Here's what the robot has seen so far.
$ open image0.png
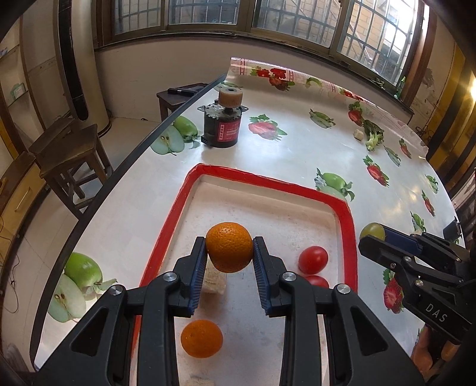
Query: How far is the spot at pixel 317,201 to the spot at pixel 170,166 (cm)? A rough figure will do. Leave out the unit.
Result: 20
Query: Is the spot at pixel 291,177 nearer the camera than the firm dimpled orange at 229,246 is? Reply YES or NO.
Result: NO
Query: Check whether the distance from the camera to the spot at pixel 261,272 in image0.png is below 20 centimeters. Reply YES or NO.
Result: YES
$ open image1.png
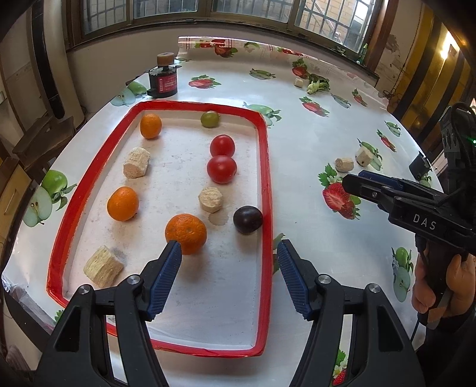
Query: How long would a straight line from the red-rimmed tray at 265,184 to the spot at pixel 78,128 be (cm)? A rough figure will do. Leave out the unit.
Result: 203
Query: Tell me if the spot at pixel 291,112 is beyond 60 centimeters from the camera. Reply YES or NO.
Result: NO
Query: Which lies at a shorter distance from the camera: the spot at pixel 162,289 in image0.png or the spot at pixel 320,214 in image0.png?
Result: spot at pixel 162,289 in image0.png
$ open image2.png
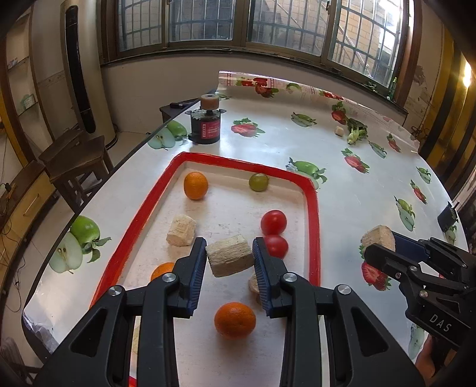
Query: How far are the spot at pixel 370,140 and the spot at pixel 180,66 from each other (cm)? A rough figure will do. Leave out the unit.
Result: 138
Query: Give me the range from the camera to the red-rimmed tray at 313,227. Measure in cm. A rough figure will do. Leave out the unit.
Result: 21
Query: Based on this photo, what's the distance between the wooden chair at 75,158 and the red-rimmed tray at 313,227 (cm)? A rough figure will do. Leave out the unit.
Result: 115
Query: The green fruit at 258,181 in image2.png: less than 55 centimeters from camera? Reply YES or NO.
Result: YES
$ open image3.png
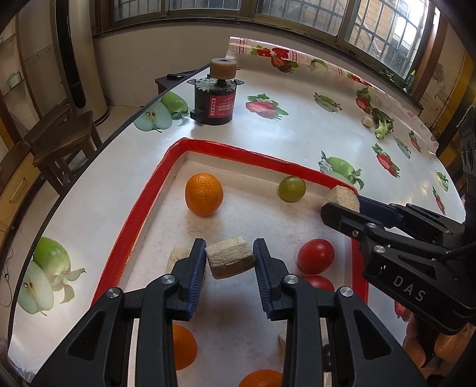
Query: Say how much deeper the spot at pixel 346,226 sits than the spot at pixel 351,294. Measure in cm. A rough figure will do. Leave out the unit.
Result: 5
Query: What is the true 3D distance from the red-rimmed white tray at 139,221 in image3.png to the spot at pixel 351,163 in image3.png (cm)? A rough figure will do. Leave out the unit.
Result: 29
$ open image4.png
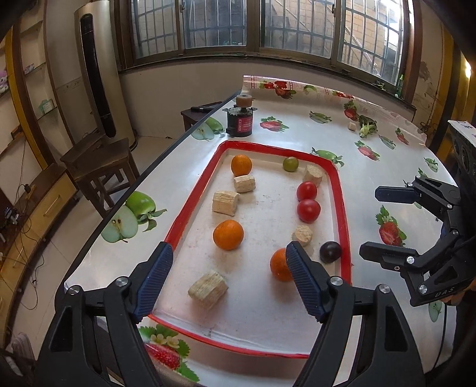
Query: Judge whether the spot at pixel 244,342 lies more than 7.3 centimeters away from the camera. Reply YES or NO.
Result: YES
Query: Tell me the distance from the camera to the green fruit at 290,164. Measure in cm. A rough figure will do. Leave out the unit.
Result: 30
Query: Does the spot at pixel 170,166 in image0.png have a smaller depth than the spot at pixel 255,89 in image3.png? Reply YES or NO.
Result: YES
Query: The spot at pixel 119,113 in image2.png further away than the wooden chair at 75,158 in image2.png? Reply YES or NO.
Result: YES
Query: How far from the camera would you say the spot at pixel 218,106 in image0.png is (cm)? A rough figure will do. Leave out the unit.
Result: 26
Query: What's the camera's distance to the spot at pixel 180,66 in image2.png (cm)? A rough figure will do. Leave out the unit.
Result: 115
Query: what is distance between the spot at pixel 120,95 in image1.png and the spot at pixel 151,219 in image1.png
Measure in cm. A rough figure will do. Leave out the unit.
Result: 28
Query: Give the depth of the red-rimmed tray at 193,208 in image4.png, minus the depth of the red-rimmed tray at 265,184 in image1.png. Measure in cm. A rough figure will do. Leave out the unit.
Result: 5
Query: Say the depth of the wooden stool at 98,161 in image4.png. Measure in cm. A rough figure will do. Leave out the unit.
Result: 86
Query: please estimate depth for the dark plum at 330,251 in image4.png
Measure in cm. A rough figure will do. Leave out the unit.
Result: 18
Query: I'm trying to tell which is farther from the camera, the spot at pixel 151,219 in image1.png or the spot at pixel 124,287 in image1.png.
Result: spot at pixel 151,219 in image1.png
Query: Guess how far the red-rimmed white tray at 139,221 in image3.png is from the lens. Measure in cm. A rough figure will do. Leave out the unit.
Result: 13
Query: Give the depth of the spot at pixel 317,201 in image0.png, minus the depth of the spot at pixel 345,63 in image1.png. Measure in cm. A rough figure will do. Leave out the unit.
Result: -66
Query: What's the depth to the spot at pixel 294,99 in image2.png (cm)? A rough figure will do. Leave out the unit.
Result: 50
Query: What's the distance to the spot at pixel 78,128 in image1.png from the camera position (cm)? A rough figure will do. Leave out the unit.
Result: 130
